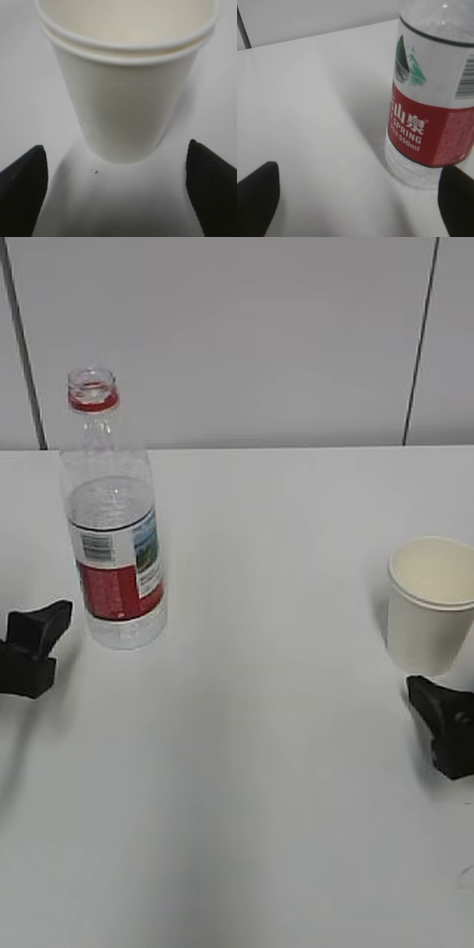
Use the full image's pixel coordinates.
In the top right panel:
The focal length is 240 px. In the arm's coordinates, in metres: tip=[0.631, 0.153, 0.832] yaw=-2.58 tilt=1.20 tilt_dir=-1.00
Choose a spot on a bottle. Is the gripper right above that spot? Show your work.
Bottle: at (441, 109)
Where the gripper would land: (363, 229)
Offset right in the image: about 0.042 m
Offset up in the image: about 0.025 m
Image right, in the arm's axes = (cos(yaw), sin(yaw)) = (cos(-2.58), sin(-2.58)) = (-0.846, -0.533)
Image up, in the arm's axes = (-sin(yaw), cos(yaw)) = (0.533, -0.846)
Move = offset right * image right + offset up * image up = 0.042 * (-0.846, -0.533) + 0.025 * (0.533, -0.846) = (-0.022, -0.044) m
Goal = tip + move = (0.631, 0.153) + (-0.022, -0.044) = (0.609, 0.109) m
Length of the move = sqrt((-0.022)^2 + (-0.044)^2) = 0.049 m
Lined up (within 0.02 m)? 0.049 >= 0.02, so no
